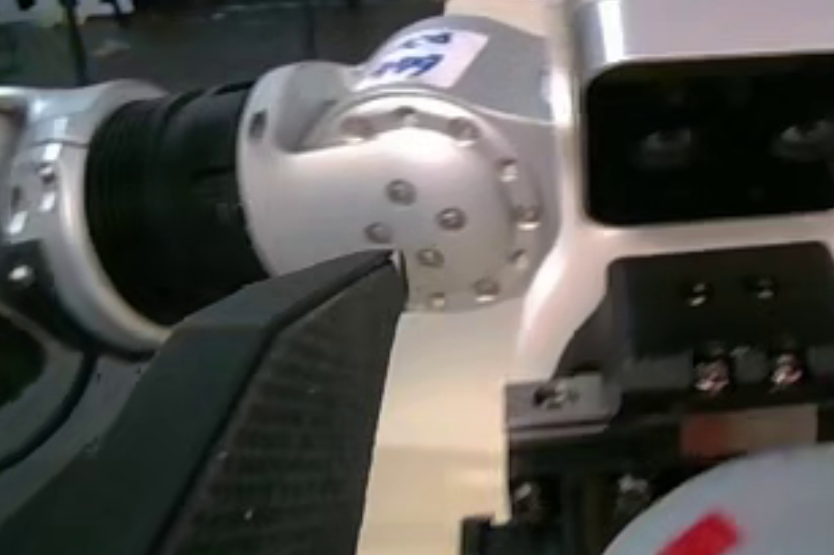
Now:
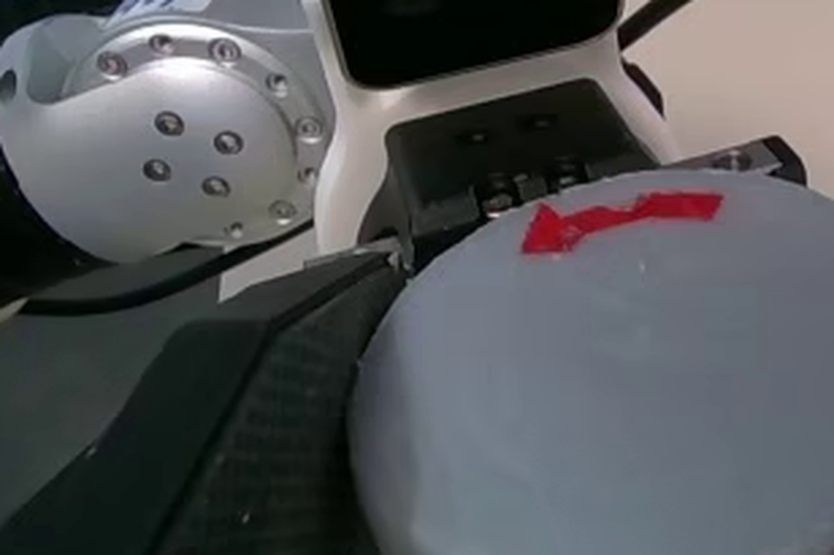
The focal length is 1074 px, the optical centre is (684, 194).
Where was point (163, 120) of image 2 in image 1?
[395, 188]
